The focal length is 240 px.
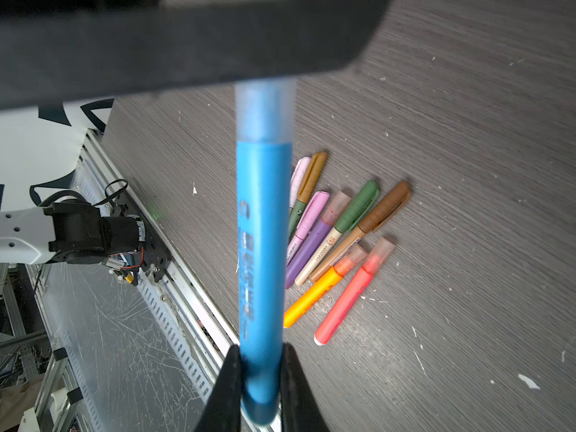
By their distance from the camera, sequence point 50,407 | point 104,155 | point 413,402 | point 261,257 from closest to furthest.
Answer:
point 261,257, point 413,402, point 104,155, point 50,407

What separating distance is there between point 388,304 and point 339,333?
64 millimetres

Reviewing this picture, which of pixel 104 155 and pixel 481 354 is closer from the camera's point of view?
pixel 481 354

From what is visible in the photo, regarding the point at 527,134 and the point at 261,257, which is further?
the point at 527,134

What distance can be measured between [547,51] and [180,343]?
53.5cm

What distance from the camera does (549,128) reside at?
0.680ft

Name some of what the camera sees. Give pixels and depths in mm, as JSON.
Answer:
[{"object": "blue pen", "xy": [259, 232], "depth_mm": 64}]

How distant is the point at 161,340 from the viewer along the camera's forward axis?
0.419 meters

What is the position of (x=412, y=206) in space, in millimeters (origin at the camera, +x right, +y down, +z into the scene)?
(119, -8, 249)

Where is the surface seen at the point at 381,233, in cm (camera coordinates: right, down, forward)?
(9.5, 1.7, 26.2)

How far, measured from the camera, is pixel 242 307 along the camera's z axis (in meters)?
0.074

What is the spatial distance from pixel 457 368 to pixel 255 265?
255mm

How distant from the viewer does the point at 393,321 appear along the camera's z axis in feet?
0.837

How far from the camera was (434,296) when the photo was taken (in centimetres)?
24.0

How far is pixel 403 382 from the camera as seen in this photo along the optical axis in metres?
0.251

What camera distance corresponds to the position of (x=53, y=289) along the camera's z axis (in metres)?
0.659

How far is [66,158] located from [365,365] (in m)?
0.749

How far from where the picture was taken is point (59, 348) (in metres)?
0.600
